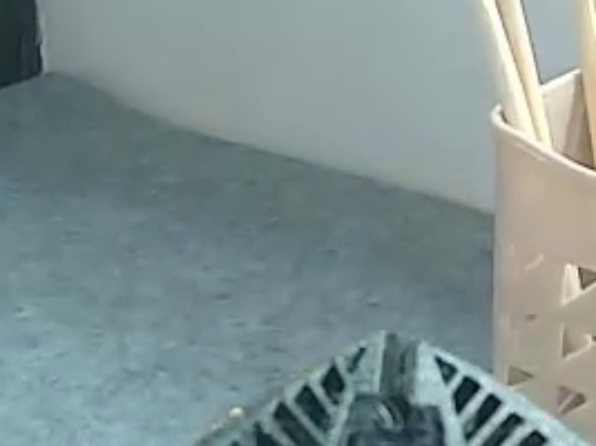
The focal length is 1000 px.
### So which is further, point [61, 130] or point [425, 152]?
point [61, 130]

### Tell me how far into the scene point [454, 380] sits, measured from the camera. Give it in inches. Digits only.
4.7

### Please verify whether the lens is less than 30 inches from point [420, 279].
Yes

